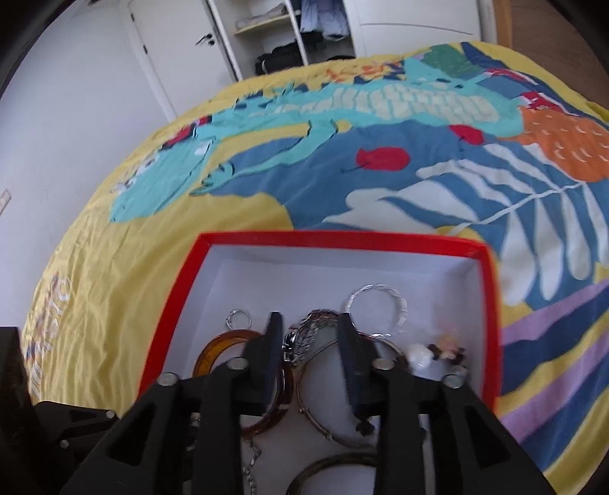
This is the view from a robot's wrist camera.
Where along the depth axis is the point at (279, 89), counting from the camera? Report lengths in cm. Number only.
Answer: 53.3
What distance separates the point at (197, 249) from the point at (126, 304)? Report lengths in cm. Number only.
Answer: 13.8
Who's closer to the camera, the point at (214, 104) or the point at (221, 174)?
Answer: point at (221, 174)
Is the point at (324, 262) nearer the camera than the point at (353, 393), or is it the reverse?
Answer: point at (353, 393)
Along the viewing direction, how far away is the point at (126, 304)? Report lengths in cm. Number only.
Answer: 20.3
